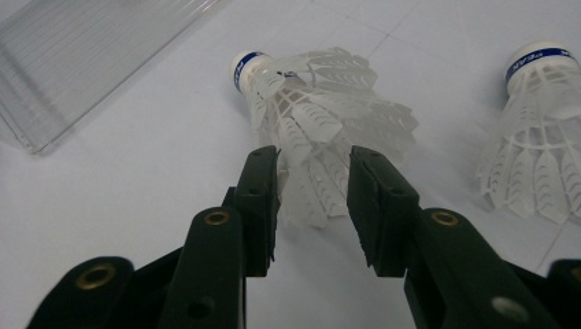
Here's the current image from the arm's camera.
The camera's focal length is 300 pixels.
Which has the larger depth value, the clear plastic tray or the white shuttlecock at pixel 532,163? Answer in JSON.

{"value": "clear plastic tray"}

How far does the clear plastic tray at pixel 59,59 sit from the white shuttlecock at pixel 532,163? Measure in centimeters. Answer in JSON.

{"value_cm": 30.9}

